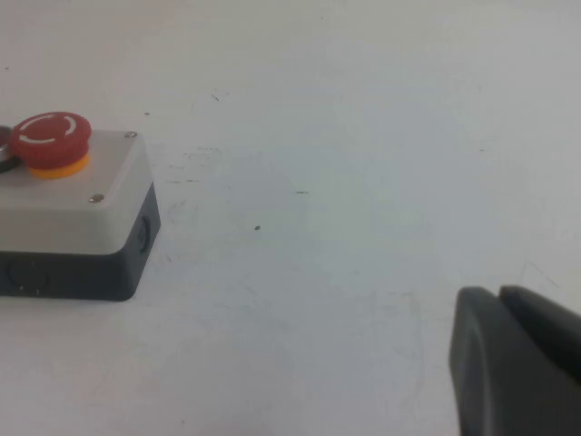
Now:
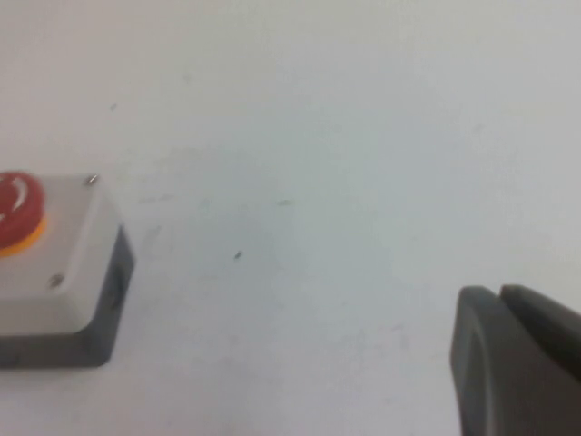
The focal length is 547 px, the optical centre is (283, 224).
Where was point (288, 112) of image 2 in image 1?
[309, 122]
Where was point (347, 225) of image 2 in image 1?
[358, 212]
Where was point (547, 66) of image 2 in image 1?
[551, 104]
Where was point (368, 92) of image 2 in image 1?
[384, 112]
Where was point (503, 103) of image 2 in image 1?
[509, 129]
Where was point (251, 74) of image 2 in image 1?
[278, 91]
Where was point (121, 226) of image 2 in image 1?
[152, 184]
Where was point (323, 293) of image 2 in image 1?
[331, 263]
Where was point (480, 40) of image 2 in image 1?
[490, 80]
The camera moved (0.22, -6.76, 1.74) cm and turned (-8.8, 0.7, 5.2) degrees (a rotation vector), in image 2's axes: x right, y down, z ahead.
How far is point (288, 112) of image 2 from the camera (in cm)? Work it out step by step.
Match in image 1: (309, 122)
Lens distortion: small
With the camera's turn undone = (309, 122) rotated by (8.8, -0.7, -5.2) degrees = (290, 30)
Disparity in y = 30 − 112 = -82 px
Pixels from centre = 30 − 224 = -194 px
Depth = (focal length × move down − pixels from centre × move ahead) / disparity = (547 × (-6.76) − (-194) × 1.74) / (-82) = (-3697.72 − (-337.56)) / (-82) = -3360.16 / (-82) = 41.0 cm
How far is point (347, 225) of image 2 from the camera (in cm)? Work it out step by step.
Match in image 1: (358, 212)
Lens distortion: small
With the camera's turn undone = (358, 212) rotated by (8.8, -0.7, -5.2) degrees = (347, 121)
Disparity in y = 121 − 225 = -104 px
Pixels from centre = 121 − 224 = -103 px
Depth = (focal length × move down − pixels from centre × move ahead) / disparity = (547 × (-6.76) − (-103) × 1.74) / (-104) = (-3697.72 − (-179.22)) / (-104) = -3518.5 / (-104) = 33.8 cm
